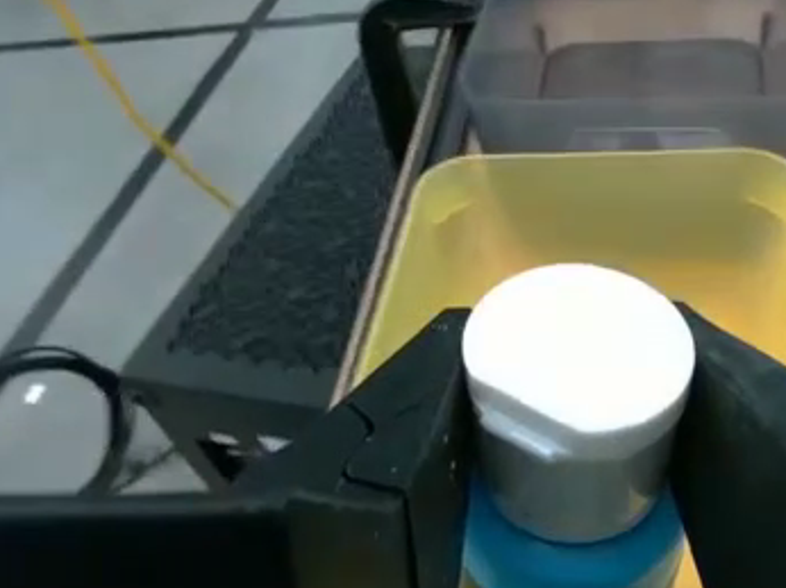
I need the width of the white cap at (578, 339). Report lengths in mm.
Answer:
27
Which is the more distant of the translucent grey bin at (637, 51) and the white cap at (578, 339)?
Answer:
translucent grey bin
